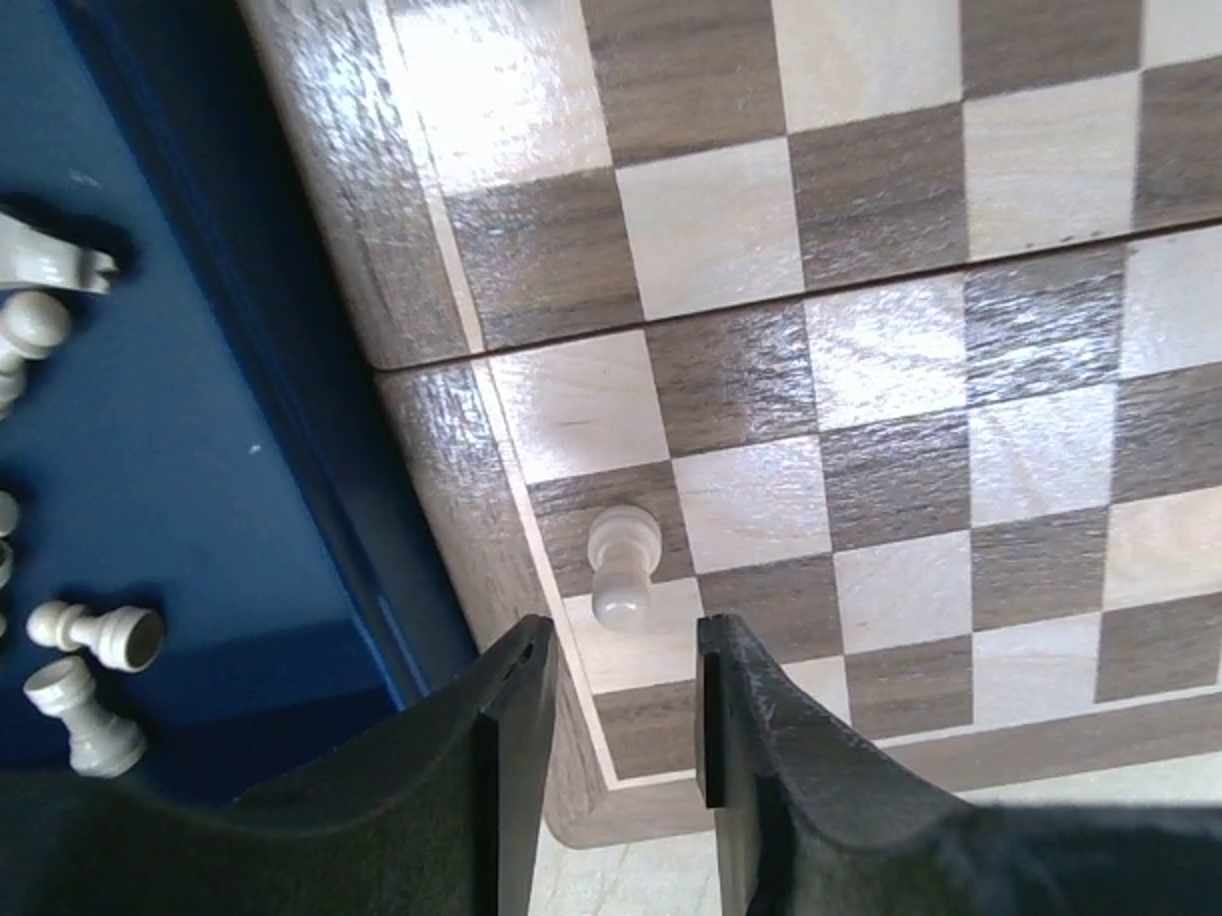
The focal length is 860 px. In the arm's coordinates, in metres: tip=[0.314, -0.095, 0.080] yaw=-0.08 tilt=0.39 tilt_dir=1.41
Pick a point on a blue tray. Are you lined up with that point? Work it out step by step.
Blue tray: pixel (233, 451)
Going straight down, the gripper lands at: (639, 535)
Error right in the image: about -0.094 m
Error up in the image: about 0.009 m
Image right, in the arm's axes = (cos(yaw), sin(yaw)) = (cos(-0.08), sin(-0.08)) = (0.997, -0.080)
Image up, in the arm's axes = (-sin(yaw), cos(yaw)) = (0.080, 0.997)
Move = error right * image right + error up * image up = -0.094 * (0.997, -0.080) + 0.009 * (0.080, 0.997) = (-0.093, 0.016) m
New position = tip + move = (0.314, -0.095) + (-0.093, 0.016) = (0.221, -0.079) m
Length of the move = sqrt((-0.093)^2 + 0.016^2) = 0.094 m
Lined up (within 0.02 m)? 0.094 >= 0.02, so no
